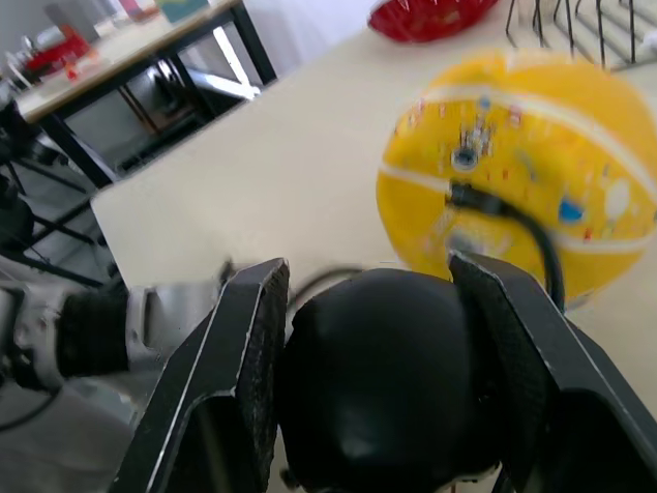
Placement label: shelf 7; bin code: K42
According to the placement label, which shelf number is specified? The specified shelf number is 7.
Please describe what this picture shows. A gripper with dark jaws is positioned around a rounded black object above a pale table, on which there are a round yellow item with colorful prints, a red dish and a black wire rack, with another table in the background.
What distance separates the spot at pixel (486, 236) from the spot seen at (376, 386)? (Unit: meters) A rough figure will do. The spot at pixel (486, 236) and the spot seen at (376, 386) are 0.21 m apart.
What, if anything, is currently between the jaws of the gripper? A rounded black object
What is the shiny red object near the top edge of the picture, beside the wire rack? It appears to be a red bowl or dish with a glossy surface.
